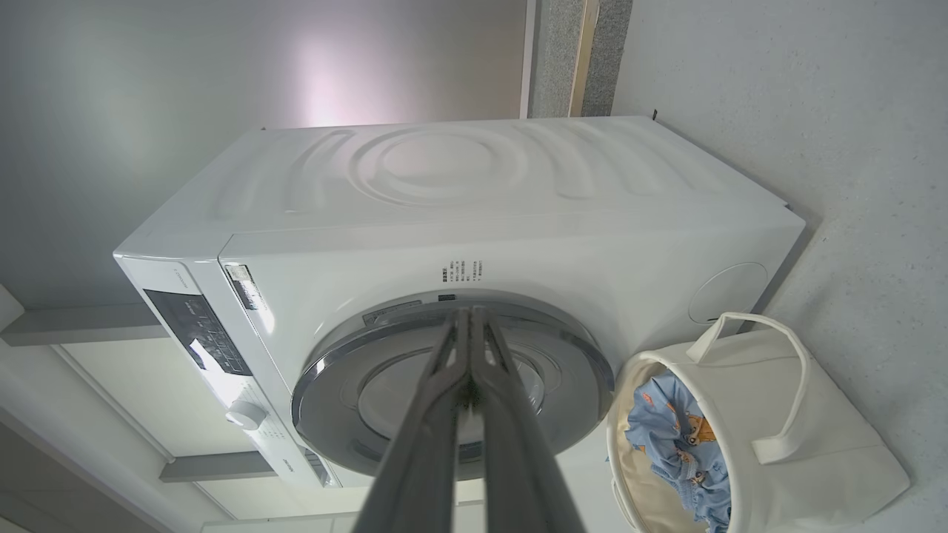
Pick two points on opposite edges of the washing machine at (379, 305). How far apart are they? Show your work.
Physical span ≈ 79.5 cm
Edge pixels: (156, 315), (763, 289)
Span in pixels = √((763 - 156)² + (315 - 289)²) = 608 px
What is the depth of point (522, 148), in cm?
60.7
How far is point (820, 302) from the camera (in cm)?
44.9
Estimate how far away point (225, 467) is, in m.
2.06
